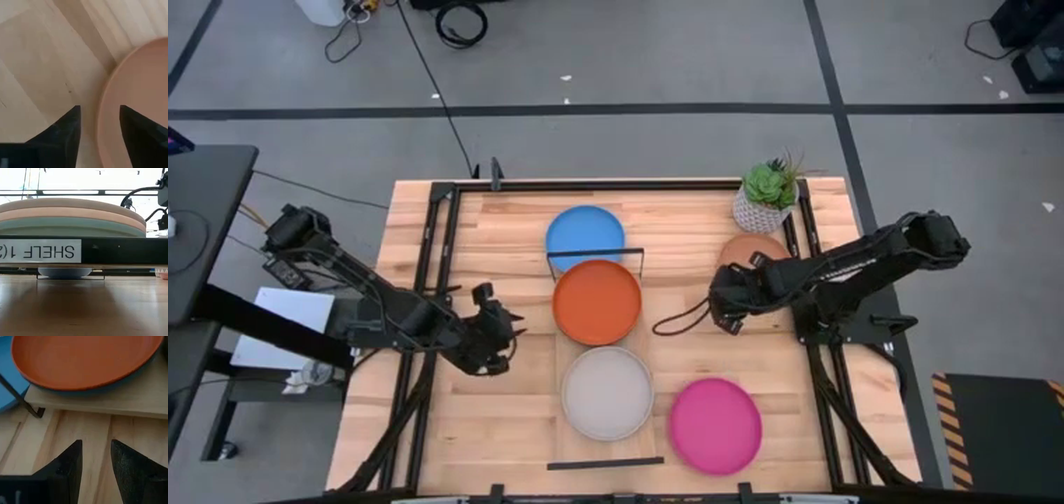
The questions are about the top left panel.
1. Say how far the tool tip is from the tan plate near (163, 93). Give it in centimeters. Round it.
12
